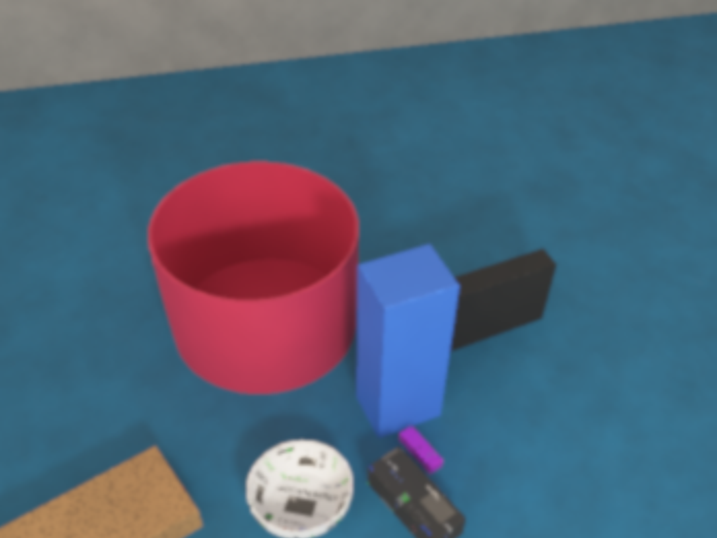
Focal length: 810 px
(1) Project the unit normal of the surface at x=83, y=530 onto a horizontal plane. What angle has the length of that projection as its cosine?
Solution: Approx. 90 degrees.
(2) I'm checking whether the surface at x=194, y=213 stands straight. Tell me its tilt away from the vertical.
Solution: Approx. 0 degrees.
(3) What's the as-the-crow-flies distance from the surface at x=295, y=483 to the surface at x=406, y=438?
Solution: Approx. 0.12 m.
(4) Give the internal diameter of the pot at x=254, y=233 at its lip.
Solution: Approx. 0.20 m.
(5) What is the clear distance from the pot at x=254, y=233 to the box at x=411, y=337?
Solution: Approx. 0.04 m.
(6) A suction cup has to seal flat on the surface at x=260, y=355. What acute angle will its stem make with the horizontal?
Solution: Approx. 1 degree.
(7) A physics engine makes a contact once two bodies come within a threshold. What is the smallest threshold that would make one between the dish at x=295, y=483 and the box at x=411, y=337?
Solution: Approx. 0.06 m.
